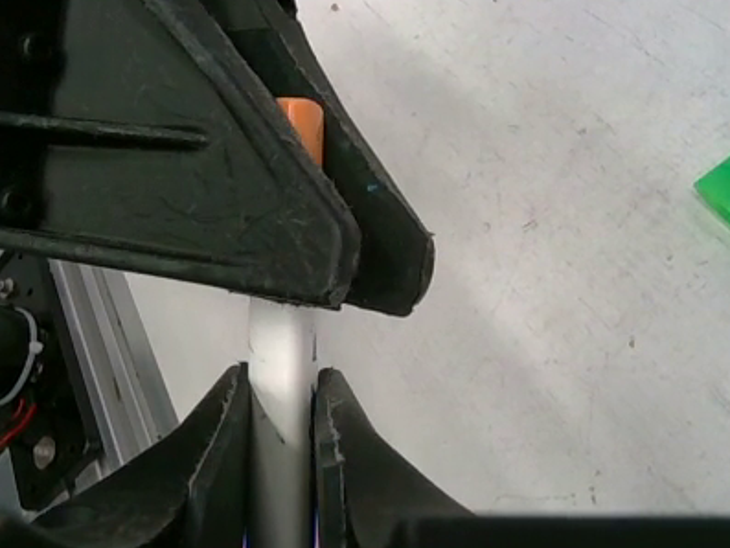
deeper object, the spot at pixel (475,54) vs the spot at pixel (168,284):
The spot at pixel (168,284)
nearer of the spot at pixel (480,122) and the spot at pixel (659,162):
The spot at pixel (659,162)
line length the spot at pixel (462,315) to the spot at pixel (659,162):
3.8 inches
